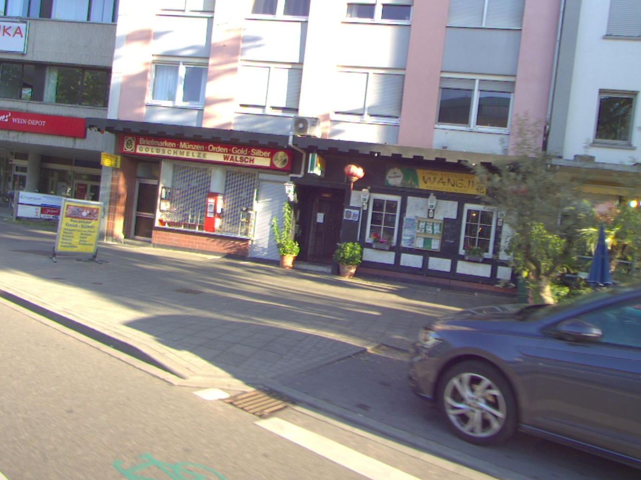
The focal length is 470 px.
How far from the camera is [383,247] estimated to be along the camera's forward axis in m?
13.9

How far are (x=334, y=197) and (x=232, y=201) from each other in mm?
3470

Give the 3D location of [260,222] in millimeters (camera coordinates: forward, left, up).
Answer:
(15405, 1926, 558)

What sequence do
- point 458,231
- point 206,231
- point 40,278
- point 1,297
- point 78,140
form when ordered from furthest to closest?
point 78,140
point 206,231
point 458,231
point 40,278
point 1,297

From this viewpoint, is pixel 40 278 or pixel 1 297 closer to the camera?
pixel 1 297

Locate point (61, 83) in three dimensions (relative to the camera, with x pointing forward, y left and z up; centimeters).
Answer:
(2928, 1520, 891)

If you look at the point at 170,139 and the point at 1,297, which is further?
the point at 170,139

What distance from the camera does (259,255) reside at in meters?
15.4

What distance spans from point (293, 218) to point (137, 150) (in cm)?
582

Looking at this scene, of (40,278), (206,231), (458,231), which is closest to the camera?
(40,278)

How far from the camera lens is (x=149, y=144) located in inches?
637

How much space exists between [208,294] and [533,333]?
23.9 ft

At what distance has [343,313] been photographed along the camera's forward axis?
848 cm

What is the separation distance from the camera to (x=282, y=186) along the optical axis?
49.9ft

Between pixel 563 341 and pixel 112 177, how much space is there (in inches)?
646

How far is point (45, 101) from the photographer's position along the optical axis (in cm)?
2525

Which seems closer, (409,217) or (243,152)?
(409,217)

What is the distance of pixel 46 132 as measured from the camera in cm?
2404

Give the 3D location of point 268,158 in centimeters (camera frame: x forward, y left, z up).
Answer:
(1504, 163, 249)

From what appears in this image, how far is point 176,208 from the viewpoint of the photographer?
1666 centimetres

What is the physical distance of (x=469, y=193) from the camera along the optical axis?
530 inches

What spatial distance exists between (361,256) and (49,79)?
66.7 ft

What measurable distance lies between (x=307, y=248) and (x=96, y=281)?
7.47 metres
